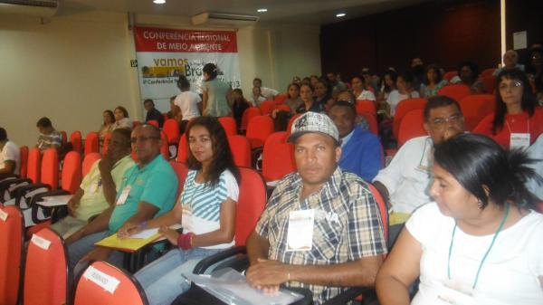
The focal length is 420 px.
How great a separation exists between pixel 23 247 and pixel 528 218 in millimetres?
2004

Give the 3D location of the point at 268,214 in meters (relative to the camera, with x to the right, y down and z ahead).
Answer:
(-0.01, 0.28, 1.91)

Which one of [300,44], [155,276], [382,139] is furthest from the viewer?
[300,44]

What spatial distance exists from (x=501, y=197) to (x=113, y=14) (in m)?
9.37

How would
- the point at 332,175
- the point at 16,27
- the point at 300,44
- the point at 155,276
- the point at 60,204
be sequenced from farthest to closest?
the point at 300,44, the point at 16,27, the point at 60,204, the point at 155,276, the point at 332,175

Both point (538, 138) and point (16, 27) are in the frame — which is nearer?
point (538, 138)

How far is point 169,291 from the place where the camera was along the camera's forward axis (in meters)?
1.91

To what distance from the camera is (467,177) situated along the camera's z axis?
1.15 m

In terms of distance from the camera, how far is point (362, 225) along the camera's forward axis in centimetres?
154

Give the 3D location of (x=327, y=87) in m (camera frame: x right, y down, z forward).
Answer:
(0.82, -0.96, 6.18)

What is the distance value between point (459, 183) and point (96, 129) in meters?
9.12

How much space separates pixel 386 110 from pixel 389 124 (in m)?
1.62

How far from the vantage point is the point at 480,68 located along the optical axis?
10.2m

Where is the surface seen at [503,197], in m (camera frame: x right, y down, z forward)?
(0.64, 0.13, 1.17)

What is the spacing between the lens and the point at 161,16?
31.7 feet

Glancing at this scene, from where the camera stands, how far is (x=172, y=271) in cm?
199

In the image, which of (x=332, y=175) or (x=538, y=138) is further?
(x=538, y=138)

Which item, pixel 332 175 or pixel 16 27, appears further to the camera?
pixel 16 27

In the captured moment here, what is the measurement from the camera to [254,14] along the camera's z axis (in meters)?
10.2

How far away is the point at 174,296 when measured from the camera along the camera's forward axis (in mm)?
1919

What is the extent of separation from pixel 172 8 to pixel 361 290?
28.1 ft

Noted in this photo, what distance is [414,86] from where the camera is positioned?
698 cm

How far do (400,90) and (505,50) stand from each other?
15.8 feet
